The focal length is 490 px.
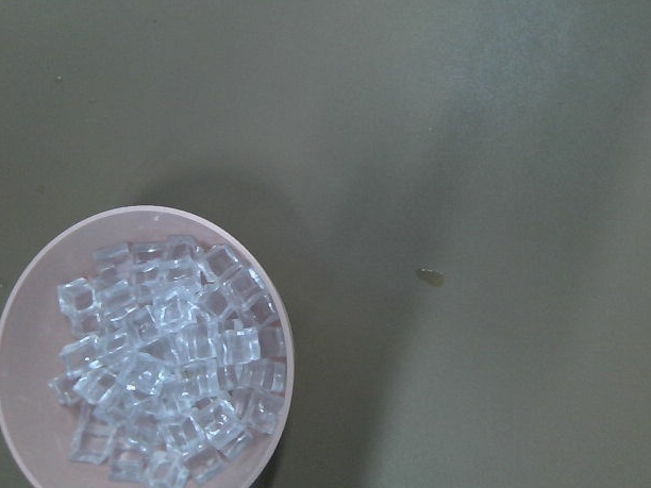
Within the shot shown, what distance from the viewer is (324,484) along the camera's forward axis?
1.221ft

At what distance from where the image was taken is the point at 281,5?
0.417 meters

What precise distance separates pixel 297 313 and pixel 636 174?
272 millimetres

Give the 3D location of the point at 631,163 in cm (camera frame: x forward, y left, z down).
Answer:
(35.8, -22.4, -5.9)

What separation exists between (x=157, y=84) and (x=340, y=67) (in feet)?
0.526

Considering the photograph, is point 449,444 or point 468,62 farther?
point 468,62

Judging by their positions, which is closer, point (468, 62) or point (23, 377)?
point (23, 377)

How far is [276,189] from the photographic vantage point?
1.316 ft

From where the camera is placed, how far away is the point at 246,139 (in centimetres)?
40.9

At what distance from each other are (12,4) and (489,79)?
0.442 m

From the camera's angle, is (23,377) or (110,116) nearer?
(23,377)

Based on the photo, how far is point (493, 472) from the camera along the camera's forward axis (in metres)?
0.354

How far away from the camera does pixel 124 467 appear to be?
0.341 meters

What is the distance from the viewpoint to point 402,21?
0.398 m

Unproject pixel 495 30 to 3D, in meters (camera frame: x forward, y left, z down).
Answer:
(0.385, -0.133, -0.168)

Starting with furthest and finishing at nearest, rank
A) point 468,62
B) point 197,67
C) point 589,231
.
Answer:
point 197,67
point 468,62
point 589,231

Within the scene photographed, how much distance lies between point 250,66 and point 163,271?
0.623 ft

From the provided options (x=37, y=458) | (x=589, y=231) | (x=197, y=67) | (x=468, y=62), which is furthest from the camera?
(x=197, y=67)

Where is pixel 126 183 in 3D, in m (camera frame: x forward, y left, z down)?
(0.424, 0.171, -0.052)

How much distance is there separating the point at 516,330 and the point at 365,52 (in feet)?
0.812

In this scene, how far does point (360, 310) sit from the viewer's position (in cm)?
38.0

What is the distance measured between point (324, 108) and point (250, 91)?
66mm

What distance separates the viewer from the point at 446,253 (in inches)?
14.72
